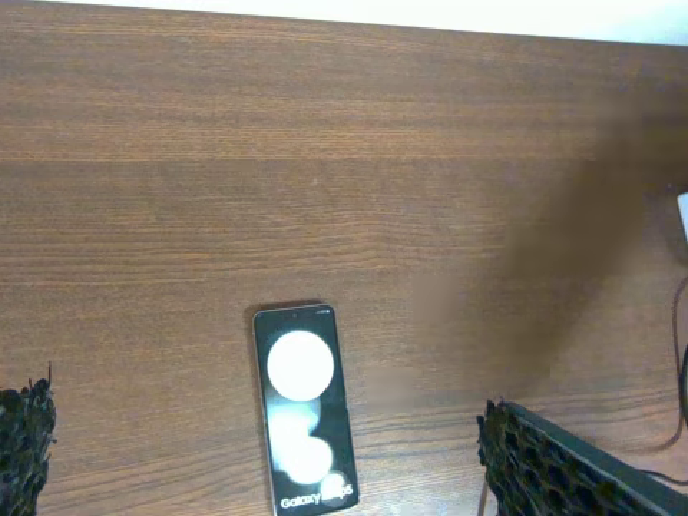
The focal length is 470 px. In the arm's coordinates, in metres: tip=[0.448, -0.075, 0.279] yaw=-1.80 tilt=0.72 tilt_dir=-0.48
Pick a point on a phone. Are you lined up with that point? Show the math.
Phone: at (301, 381)
Where the gripper would land, going straight down: (195, 382)
Offset right in the picture ≈ 0.086 m
Offset up in the picture ≈ 0.001 m
Picture right, in the arm's axes = (cos(yaw), sin(yaw)) = (cos(-1.80), sin(-1.80)) = (-0.227, -0.974)
Picture up, in the arm's axes = (-sin(yaw), cos(yaw)) = (0.974, -0.227)
Move = offset right * picture right + offset up * picture up = 0.086 * (-0.227, -0.974) + 0.001 * (0.974, -0.227) = (-0.019, -0.084) m
Target = tip + move = (0.448, -0.075) + (-0.019, -0.084) = (0.429, -0.159) m
Distance to move = sqrt((-0.019)^2 + (-0.084)^2) = 0.086 m
Lined up (within 0.02 m)? 0.086 >= 0.02, so no
